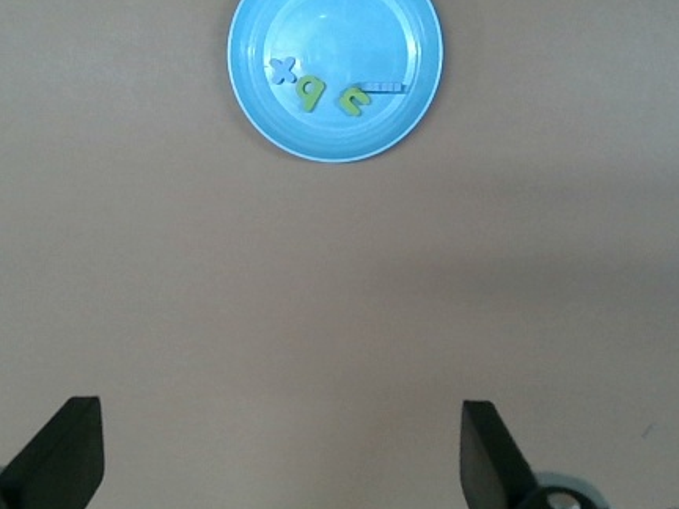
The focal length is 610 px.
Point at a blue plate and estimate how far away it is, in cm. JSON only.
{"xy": [333, 44], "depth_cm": 58.3}
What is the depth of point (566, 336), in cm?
62.5
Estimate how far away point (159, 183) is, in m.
0.612
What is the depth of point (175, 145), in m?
0.606
